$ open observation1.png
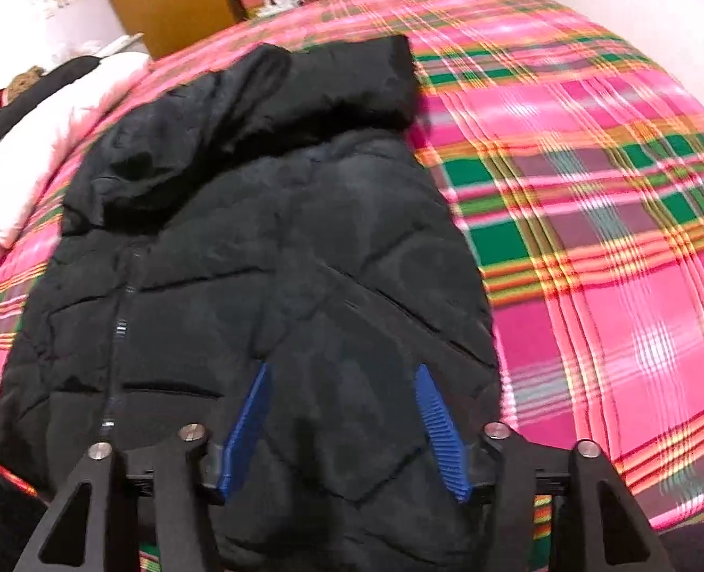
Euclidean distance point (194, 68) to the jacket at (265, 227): 828 millimetres.
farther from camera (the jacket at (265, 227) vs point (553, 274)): The jacket at (265, 227).
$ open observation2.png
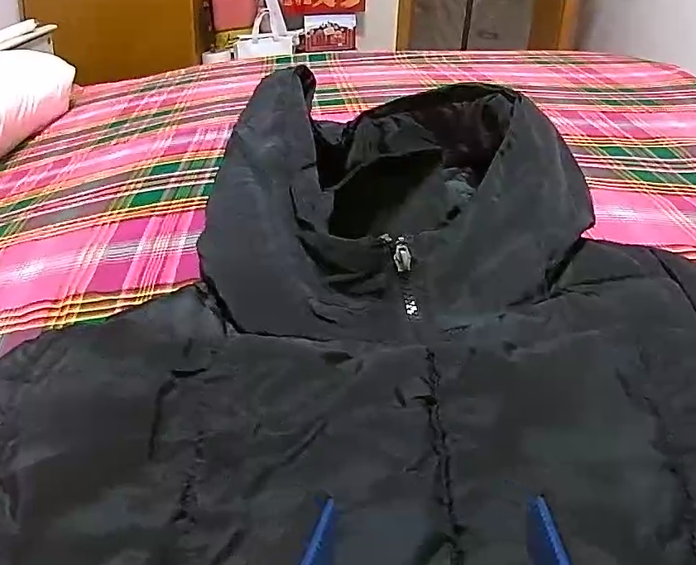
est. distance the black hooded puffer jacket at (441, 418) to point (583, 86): 831 millimetres.
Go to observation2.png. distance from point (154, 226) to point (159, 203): 49 millimetres.
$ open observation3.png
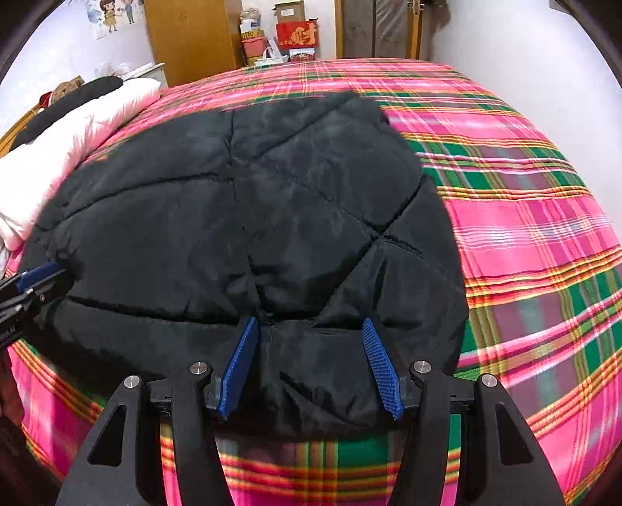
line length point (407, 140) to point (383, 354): 338 millimetres.
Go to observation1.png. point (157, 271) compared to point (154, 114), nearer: Point (157, 271).
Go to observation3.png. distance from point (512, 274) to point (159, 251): 291 millimetres.
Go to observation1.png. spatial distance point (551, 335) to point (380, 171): 159 millimetres.
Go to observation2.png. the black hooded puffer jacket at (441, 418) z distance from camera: 180 millimetres.
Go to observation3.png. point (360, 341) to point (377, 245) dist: 51 millimetres.
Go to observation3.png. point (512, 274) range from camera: 171 millimetres.
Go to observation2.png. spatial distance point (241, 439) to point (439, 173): 221 millimetres.
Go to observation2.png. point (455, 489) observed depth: 156 millimetres.
